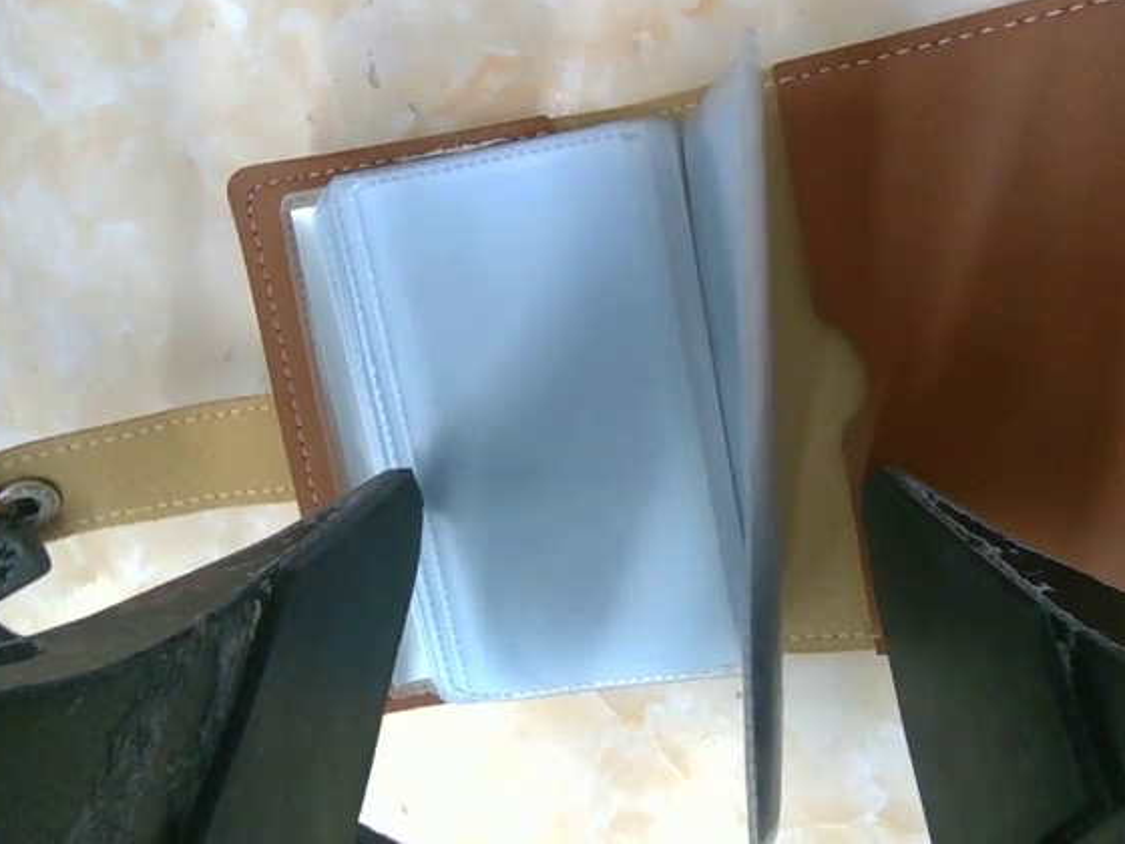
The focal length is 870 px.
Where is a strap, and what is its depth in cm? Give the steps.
Position in the image: (183, 461)
Edge pixels: (116, 425), (131, 520)
Span in pixels = sqrt((131 - 116)^2 + (520 - 425)^2) = 96 px
Physical span: about 1.8 cm
Depth = focal length * physical span / span in pixels = 870 * 1.8 / 96 = 16.3 cm
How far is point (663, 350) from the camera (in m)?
0.137
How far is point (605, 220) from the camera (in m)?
0.135
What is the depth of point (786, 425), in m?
0.145
